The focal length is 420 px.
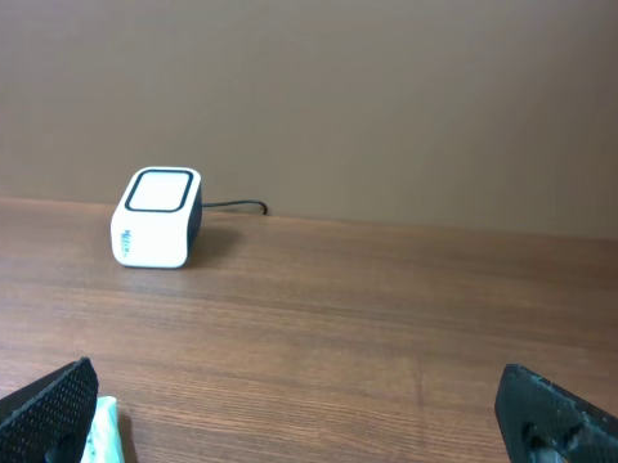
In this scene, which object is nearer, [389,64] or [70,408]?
[70,408]

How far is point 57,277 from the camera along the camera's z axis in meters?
0.466

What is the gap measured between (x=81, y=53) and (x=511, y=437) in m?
0.663

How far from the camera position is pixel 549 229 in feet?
2.014

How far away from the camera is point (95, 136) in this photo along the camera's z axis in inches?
24.30

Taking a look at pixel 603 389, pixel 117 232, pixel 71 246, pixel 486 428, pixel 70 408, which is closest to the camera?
pixel 70 408

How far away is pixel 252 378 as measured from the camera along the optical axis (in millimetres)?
342

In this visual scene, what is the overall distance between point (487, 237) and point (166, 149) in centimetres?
48.6

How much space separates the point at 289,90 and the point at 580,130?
0.385 m

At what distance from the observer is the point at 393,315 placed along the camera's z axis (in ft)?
1.405

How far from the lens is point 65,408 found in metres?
0.081

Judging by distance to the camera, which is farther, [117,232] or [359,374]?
[117,232]

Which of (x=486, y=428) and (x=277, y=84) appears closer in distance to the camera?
(x=486, y=428)

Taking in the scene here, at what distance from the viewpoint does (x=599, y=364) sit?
0.376 m

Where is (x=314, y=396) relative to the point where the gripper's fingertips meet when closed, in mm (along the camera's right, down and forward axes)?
(7, 95, 232)

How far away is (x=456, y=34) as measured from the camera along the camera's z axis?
20.24 inches

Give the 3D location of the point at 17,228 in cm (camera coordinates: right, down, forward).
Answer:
(-41.2, -0.5, 57.3)

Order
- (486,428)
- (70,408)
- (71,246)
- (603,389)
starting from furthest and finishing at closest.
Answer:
1. (71,246)
2. (603,389)
3. (486,428)
4. (70,408)

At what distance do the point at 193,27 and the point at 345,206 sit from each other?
321 millimetres

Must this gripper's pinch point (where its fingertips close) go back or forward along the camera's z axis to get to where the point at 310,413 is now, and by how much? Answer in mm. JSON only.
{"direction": "forward", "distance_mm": 218}

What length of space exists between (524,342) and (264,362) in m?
0.245

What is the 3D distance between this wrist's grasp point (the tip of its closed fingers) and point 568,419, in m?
0.053

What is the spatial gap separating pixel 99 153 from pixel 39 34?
0.176 metres

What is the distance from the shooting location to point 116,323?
1.303 ft

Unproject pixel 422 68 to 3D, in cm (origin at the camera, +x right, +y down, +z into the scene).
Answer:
(14.5, -20.8, 53.5)

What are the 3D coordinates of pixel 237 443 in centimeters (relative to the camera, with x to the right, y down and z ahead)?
(-5.0, 14.7, 28.7)

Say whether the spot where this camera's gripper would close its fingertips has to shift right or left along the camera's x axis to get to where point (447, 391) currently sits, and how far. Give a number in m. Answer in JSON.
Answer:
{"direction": "right", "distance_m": 0.115}
